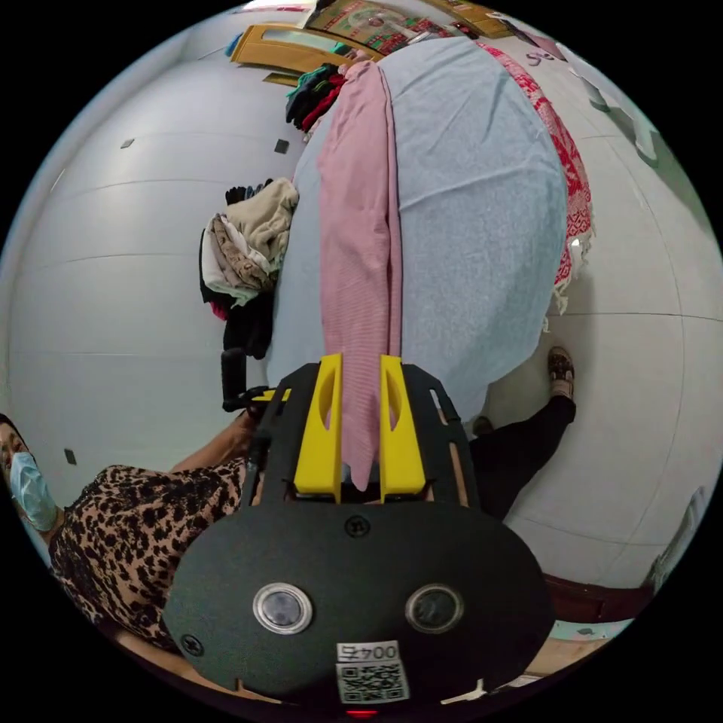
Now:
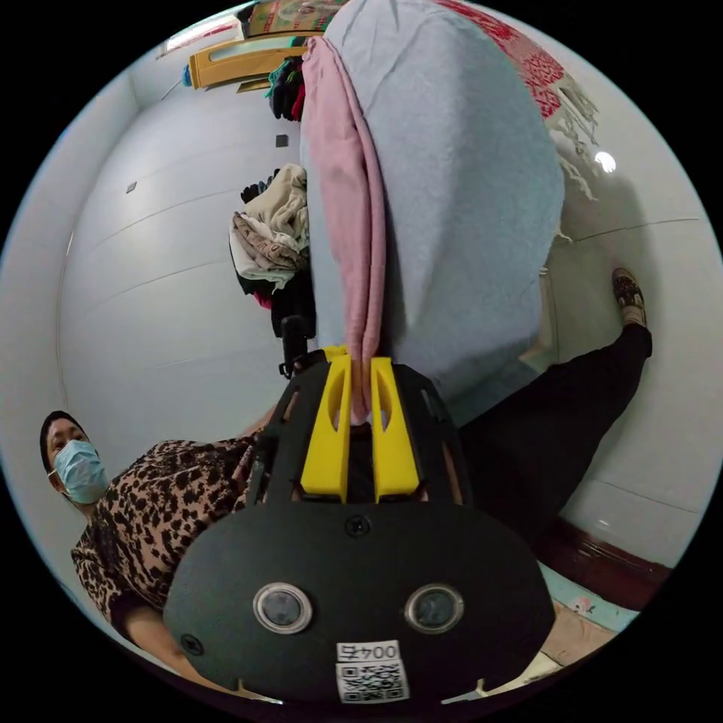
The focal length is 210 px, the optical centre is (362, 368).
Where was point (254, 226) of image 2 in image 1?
[231, 234]
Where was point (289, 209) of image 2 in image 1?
[271, 229]
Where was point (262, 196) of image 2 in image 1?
[247, 203]
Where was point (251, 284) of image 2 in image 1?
[213, 294]
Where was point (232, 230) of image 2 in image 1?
[208, 232]
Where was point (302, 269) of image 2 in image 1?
[266, 291]
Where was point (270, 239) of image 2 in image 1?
[244, 254]
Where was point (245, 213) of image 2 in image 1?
[226, 216]
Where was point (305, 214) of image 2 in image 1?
[285, 238]
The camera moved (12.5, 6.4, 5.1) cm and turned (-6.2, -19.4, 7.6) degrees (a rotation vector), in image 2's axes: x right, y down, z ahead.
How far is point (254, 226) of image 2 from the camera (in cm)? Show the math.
Match in image 1: (231, 234)
Lens distortion: too large to triangulate
Depth by eye ≈ 91.7 cm
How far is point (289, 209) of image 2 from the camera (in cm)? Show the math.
Match in image 1: (271, 229)
Lens distortion: too large to triangulate
Depth by eye ≈ 87.5 cm
